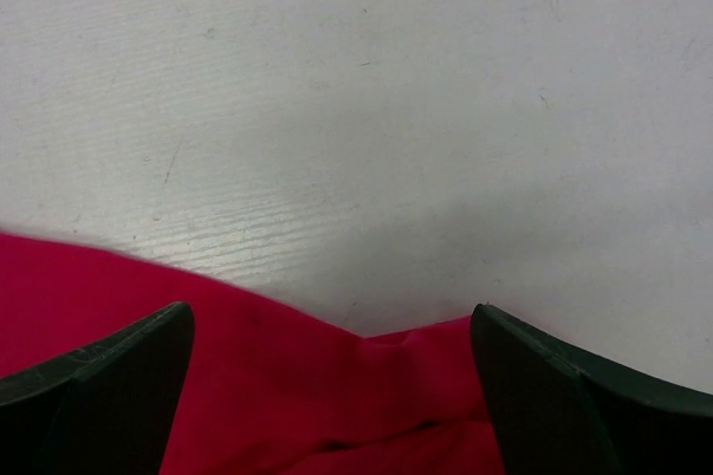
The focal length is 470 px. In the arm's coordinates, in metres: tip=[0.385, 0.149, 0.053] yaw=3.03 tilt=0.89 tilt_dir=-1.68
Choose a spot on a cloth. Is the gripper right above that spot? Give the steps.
Cloth: at (317, 428)
Spot straight below the gripper: (323, 295)
Gap right in the image ~ -0.001 m
Gap up in the image ~ -0.049 m
Image right, in the arm's axes = (cos(yaw), sin(yaw)) = (cos(3.03), sin(3.03)) = (-0.994, 0.111)
Image up, in the arm's axes = (-sin(yaw), cos(yaw)) = (-0.111, -0.994)
Move = gap right * image right + gap up * image up = -0.001 * (-0.994, 0.111) + (-0.049) * (-0.111, -0.994) = (0.006, 0.049) m
Target = tip + move = (0.385, 0.149) + (0.006, 0.049) = (0.391, 0.198) m
Distance to move = sqrt(0.006**2 + 0.049**2) = 0.049 m
Lined up (within 0.02 m)? 0.049 >= 0.02, so no
